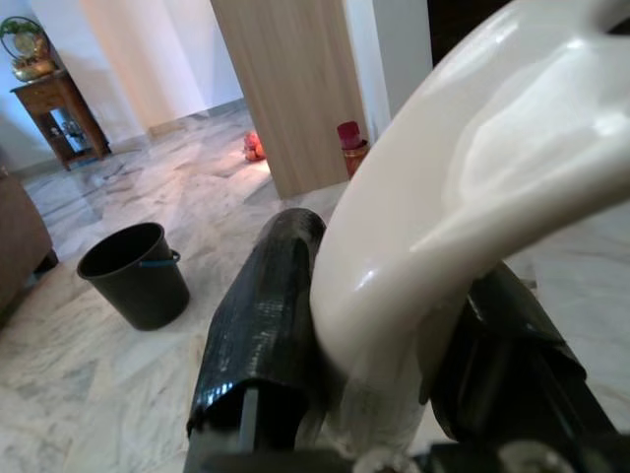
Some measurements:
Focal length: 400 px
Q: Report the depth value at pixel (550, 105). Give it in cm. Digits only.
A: 6.2
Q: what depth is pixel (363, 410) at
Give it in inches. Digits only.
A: 2.8
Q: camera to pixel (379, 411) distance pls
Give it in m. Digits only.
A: 0.073
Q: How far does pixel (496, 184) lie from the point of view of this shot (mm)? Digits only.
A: 66
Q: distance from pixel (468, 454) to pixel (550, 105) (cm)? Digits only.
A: 5.9
